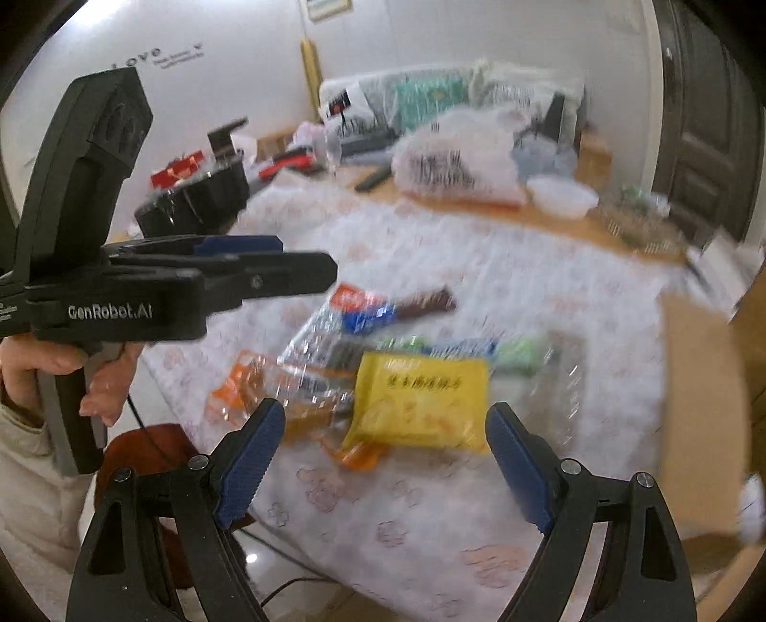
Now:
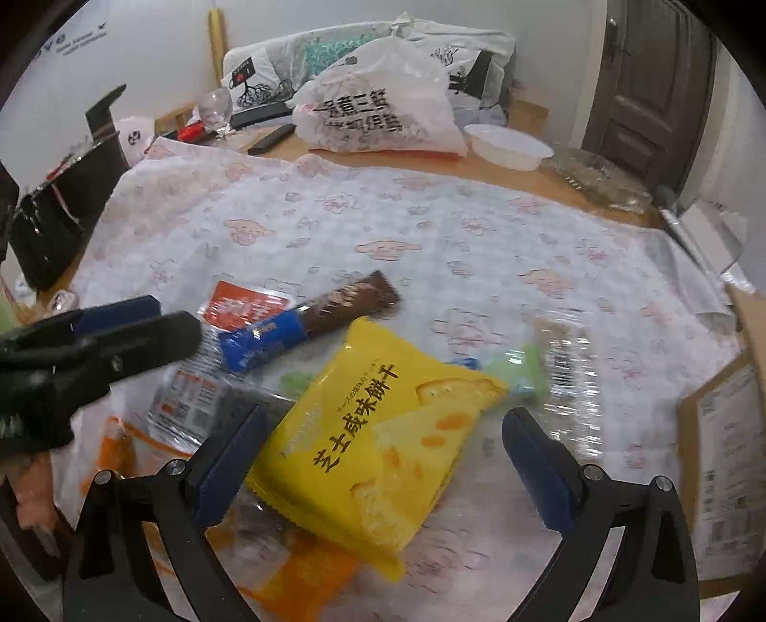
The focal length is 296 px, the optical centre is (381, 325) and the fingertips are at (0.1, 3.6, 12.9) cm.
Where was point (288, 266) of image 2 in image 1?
[387, 278]
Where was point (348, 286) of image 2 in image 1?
[425, 295]
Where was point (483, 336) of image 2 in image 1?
[506, 332]
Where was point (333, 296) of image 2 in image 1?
[415, 299]
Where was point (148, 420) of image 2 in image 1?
[281, 357]
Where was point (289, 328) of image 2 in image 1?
[386, 313]
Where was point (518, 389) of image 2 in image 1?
[517, 361]
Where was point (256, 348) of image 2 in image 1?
[365, 321]
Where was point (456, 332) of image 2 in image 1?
[489, 328]
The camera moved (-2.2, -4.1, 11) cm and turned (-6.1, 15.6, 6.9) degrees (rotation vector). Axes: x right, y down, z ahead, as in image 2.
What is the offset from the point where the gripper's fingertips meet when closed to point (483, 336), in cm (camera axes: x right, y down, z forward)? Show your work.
In image 1: (506, 332)
Lens distortion: too large to triangulate
Estimated depth ~ 18.0 cm
Right of the camera ~ 6.5 cm
Down from the camera ~ 0.7 cm
From the fingertips = (right, down, depth) - fingertips = (6.5, 0.7, 18.0) - (0.1, 3.6, 12.9) = (6.4, -2.9, 5.1) cm
Between the fingers? no
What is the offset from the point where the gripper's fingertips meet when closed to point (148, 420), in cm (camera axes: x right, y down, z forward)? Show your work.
In image 1: (281, 357)
Lens distortion: too large to triangulate
Estimated depth ~ 13.5 cm
Right of the camera ~ -14.7 cm
Down from the camera ~ 5.9 cm
From the fingertips = (right, down, depth) - fingertips = (-14.7, 5.9, 13.5) - (0.1, 3.6, 12.9) = (-14.8, 2.3, 0.6) cm
Between the fingers? no
